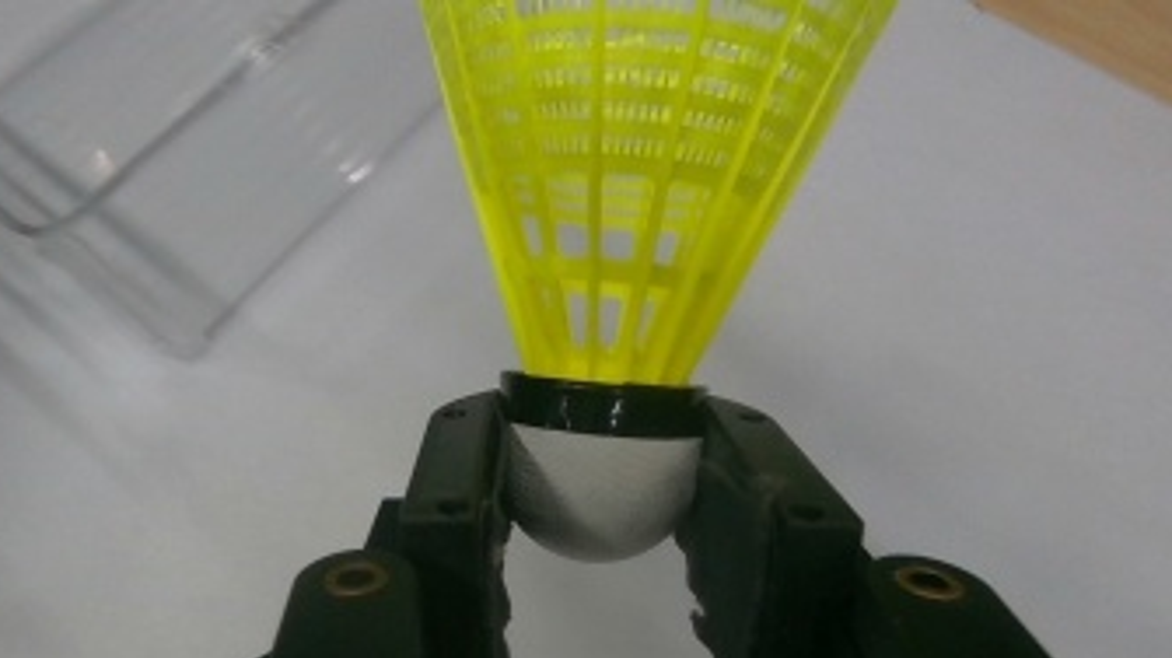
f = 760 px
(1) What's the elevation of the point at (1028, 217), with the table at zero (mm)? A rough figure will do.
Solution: Its height is 0 millimetres.
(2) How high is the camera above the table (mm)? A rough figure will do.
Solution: The camera is at 229 millimetres.
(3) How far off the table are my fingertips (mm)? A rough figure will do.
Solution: I'd estimate 121 millimetres.
